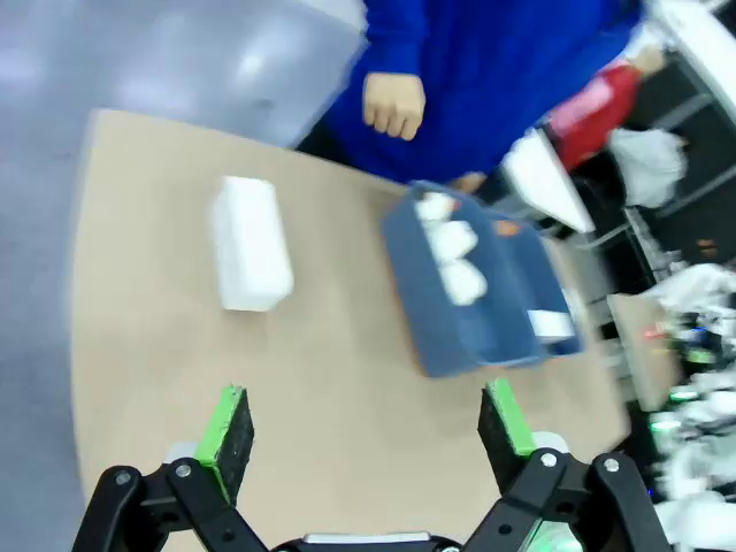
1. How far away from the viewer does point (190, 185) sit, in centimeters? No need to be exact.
about 45 cm
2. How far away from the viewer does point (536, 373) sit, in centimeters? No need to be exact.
about 76 cm
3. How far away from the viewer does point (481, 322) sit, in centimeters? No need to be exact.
about 70 cm
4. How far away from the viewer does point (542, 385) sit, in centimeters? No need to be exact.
about 75 cm
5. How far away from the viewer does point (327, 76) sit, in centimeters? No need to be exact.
about 262 cm
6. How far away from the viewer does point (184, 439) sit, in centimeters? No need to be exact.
about 34 cm
